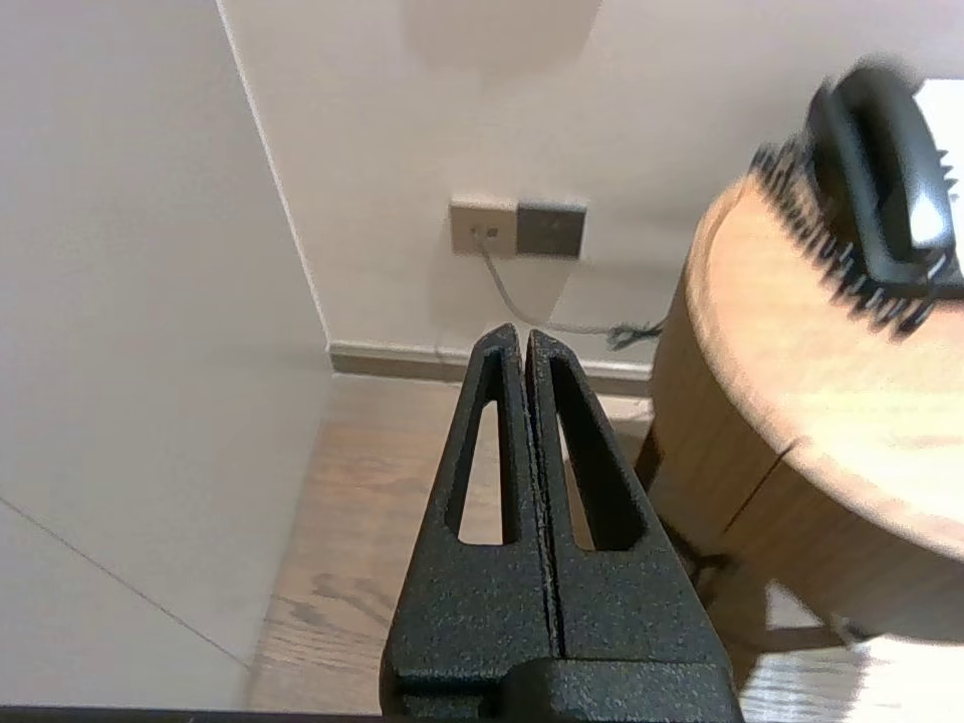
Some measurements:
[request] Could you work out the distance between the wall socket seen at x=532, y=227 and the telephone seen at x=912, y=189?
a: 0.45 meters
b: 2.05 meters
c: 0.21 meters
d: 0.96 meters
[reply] a
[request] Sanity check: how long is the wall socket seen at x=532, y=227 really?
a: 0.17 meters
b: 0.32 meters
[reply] a
